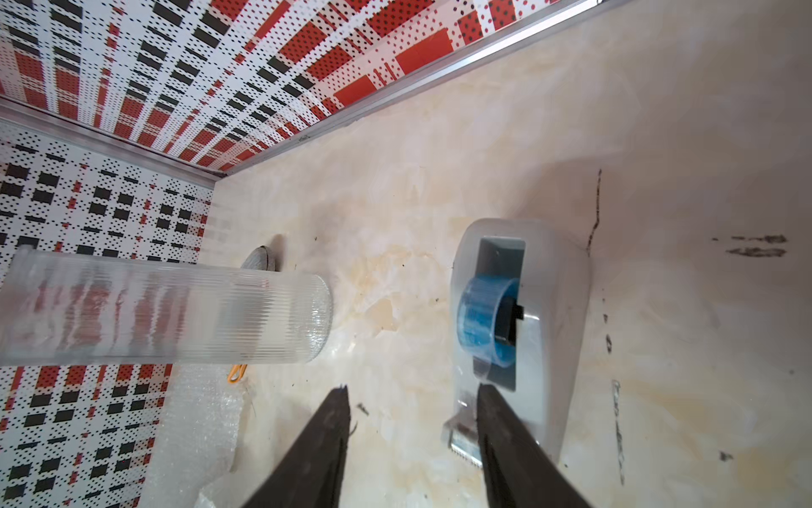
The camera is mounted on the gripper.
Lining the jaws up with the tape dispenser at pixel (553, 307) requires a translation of 6.2 centimetres to the right and 1.2 centimetres up.
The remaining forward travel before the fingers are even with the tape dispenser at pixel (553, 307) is 3.8 centimetres.
